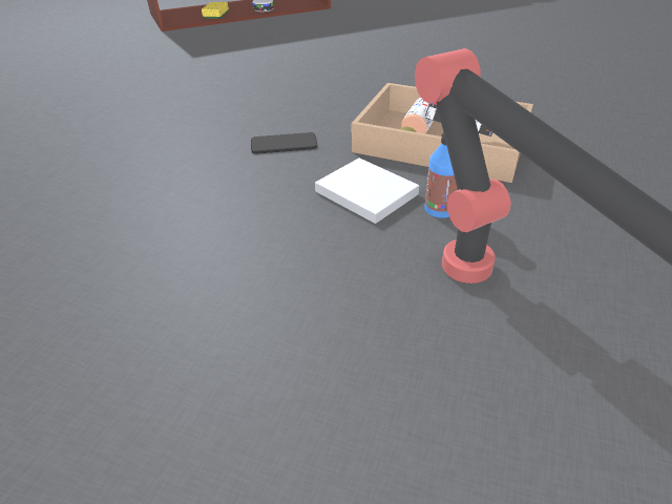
If you measured straight from the phone near (284, 143) to the box near (366, 189) with a ruler, what would you get (centimeters)? Roughly is fine. Digits only.
31
Checking: how far is point (291, 143) from point (150, 25) (centimeters)? Roughly is fine. Digits only.
120
Depth to the bottle near (439, 182), please. [centimeters] Roughly is fine. Digits only.
94
Quick one: the box near (366, 189) nearer the lens than the phone near (284, 143)?
yes
